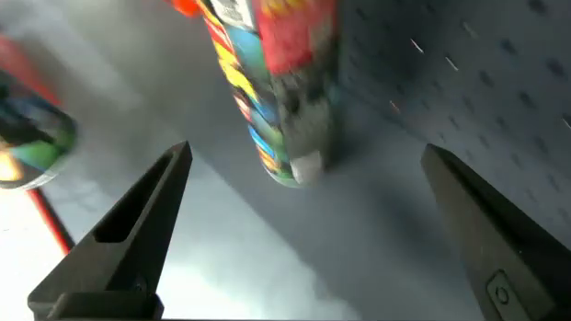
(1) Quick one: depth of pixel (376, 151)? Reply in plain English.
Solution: 10.9 inches from the camera.
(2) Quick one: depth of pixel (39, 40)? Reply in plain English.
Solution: 15.6 inches from the camera.
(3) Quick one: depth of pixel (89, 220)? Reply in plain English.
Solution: 10.8 inches from the camera.
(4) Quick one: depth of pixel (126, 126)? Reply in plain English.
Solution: 12.6 inches from the camera.
